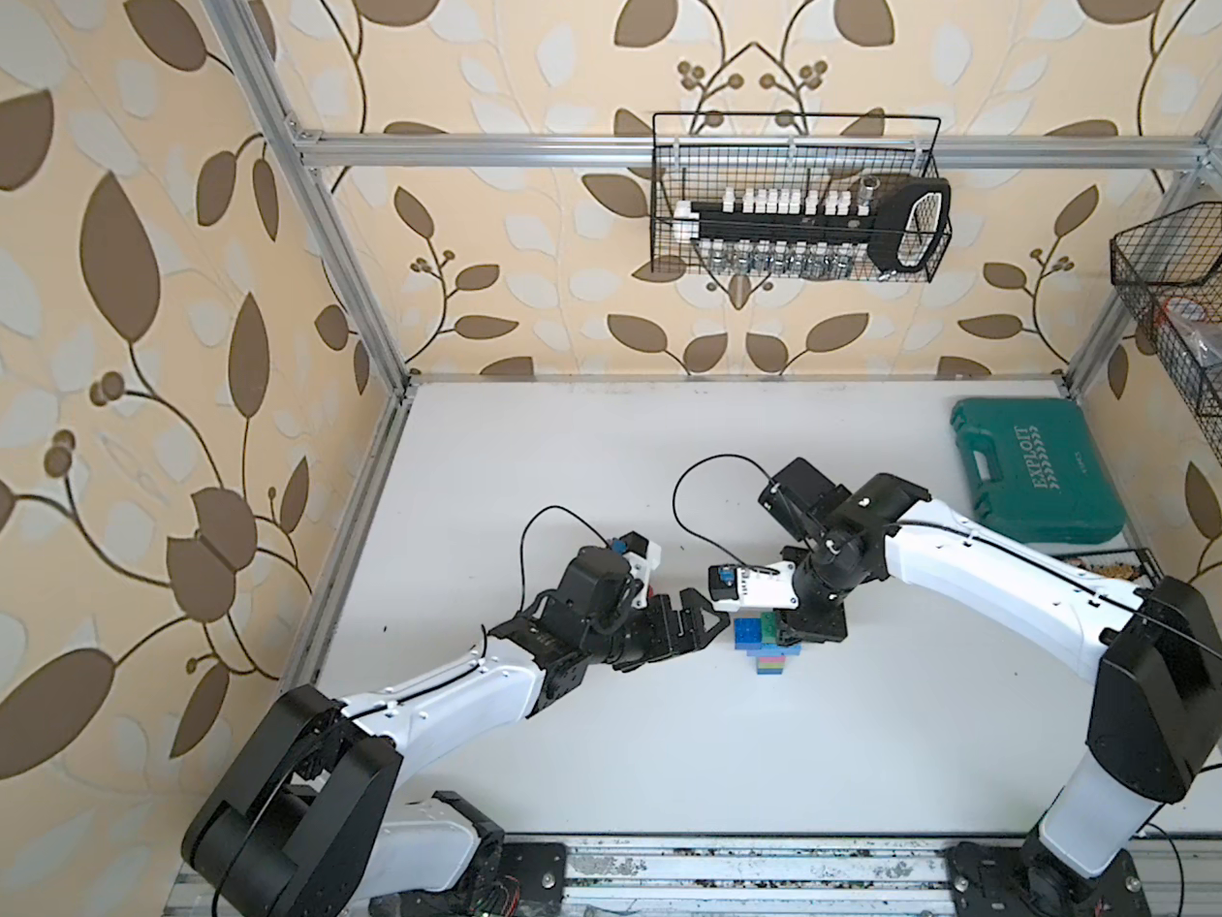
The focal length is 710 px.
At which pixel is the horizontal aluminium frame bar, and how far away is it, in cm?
(626, 150), 92.4 cm
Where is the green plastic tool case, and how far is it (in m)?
(1038, 470), 1.037 m
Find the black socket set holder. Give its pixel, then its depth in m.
(892, 224), 0.849 m
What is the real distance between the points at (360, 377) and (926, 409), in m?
0.930
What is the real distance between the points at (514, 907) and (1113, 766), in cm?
59.1
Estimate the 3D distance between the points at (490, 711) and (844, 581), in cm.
33.8
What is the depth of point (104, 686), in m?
0.671
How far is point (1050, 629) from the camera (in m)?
0.497
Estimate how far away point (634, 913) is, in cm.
74.1
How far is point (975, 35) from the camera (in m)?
0.837
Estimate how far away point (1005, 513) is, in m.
1.017
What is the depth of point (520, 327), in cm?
118.7
